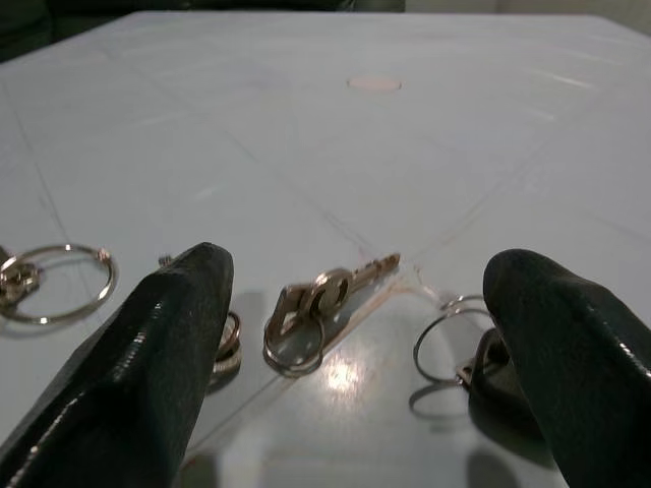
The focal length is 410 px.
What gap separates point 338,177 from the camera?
23.1cm

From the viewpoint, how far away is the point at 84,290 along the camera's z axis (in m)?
0.158

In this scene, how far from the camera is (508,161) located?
0.251m

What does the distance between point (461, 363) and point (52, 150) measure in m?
0.266

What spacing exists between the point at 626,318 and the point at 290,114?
278 millimetres

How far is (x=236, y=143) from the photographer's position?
0.267 m

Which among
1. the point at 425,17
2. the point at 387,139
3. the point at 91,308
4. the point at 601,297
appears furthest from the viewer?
the point at 425,17

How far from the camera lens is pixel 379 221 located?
0.197 meters

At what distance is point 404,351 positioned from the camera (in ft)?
0.451

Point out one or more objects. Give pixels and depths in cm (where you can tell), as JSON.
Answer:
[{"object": "split ring", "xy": [310, 310]}, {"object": "dark fob", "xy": [478, 360], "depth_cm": 12.7}]

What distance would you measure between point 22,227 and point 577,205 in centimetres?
26.9

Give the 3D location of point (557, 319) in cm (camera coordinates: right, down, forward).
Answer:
(4.1, 1.4, 7.3)

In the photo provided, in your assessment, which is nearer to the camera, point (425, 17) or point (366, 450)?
point (366, 450)

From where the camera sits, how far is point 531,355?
0.267 ft

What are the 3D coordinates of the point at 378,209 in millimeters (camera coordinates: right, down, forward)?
(26, -15, 205)

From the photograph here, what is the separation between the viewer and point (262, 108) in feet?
1.055

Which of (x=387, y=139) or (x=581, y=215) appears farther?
(x=387, y=139)
